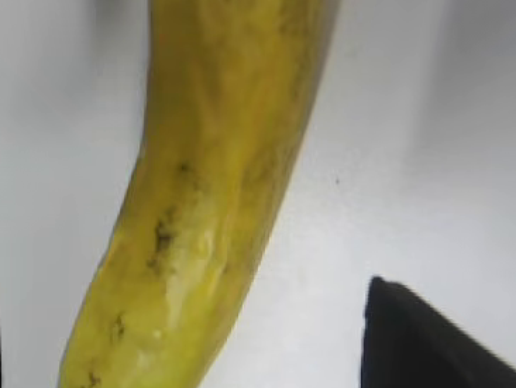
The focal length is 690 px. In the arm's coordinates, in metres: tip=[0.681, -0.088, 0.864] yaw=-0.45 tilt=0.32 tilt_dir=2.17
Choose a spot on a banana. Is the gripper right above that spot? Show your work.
Banana: pixel (224, 89)
Spot straight below the gripper: (217, 264)
Error right in the image ≈ 0.001 m
Error up in the image ≈ 0.038 m
Image right, in the arm's axes = (cos(yaw), sin(yaw)) = (cos(-0.45), sin(-0.45)) = (0.900, -0.435)
Image up, in the arm's axes = (-sin(yaw), cos(yaw)) = (0.435, 0.900)
Move = error right × image right + error up × image up = 0.001 × (0.900, -0.435) + 0.038 × (0.435, 0.900) = (0.017, 0.034) m
New position = tip + move = (0.681, -0.088) + (0.017, 0.034) = (0.698, -0.054) m
Length of the move = √(0.017² + 0.034²) = 0.038 m
Lined up (within 0.02 m)? 0.038 ≥ 0.02, so no
